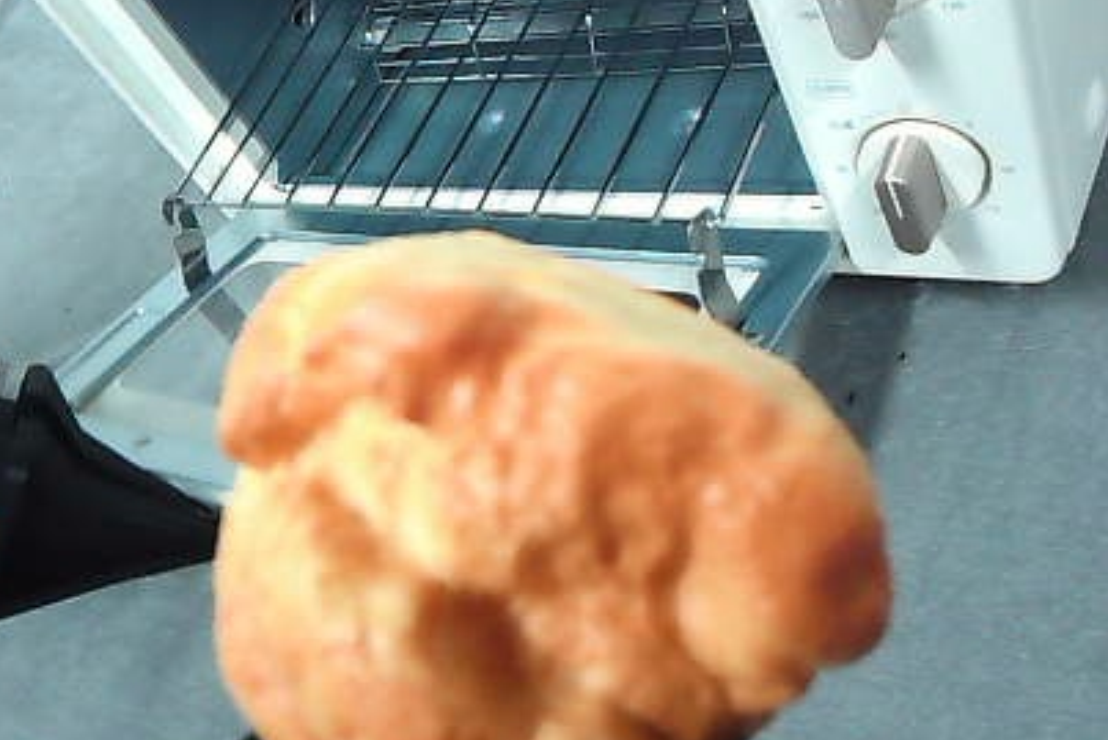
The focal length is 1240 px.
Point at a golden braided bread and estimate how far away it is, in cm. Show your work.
Pixel: (537, 554)
Opposite edges: (236, 353), (761, 720)
Apparent size = √((761 - 236)² + (720 - 353)²) = 641 px
Actual size ≈ 4.5 cm
Depth = focal length · actual size / apparent size = 1240 · 4.5 / 641 = 8.7 cm
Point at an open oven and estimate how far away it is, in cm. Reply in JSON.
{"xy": [1032, 34], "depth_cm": 31.0}
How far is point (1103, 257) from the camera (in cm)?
40.2
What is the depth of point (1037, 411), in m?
0.38
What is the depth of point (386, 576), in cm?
8.2
